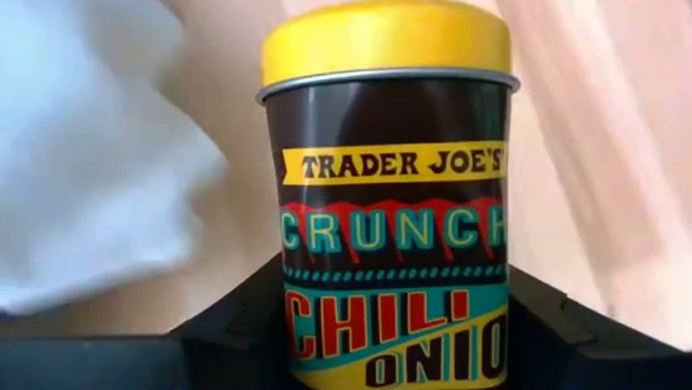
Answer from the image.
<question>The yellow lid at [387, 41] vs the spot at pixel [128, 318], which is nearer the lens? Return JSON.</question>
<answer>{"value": "yellow lid at [387, 41]"}</answer>
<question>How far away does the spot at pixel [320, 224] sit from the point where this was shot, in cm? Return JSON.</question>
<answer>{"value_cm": 6.4}</answer>
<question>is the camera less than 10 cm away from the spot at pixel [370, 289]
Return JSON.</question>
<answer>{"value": true}</answer>
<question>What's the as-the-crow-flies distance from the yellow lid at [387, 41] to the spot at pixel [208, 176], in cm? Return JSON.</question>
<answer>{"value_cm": 6.5}</answer>
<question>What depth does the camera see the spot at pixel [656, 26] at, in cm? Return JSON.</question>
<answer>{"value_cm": 19.3}</answer>
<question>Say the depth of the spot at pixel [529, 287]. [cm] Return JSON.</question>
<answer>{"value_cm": 8.0}</answer>
